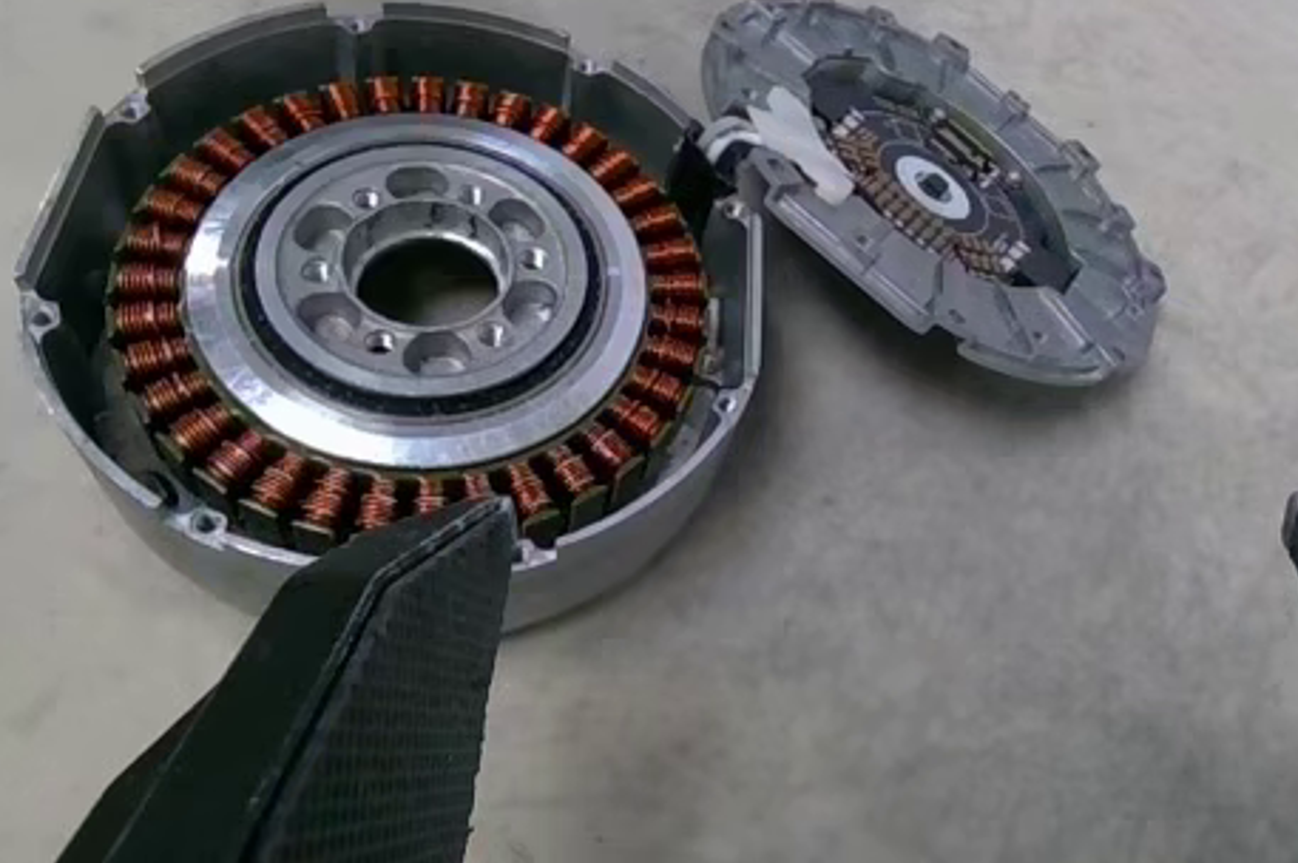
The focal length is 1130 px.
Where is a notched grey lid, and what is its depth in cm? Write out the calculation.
Position in the image: (975, 220)
Edges: (725, 15), (1143, 357)
Span in pixels = sqrt((1143 - 725)^2 + (357 - 15)^2) = 540 px
Physical span: about 8.9 cm
Depth = focal length * physical span / span in pixels = 1130 * 8.9 / 540 = 18.6 cm
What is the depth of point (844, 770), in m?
0.143
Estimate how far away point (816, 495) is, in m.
0.163
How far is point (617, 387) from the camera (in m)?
0.145
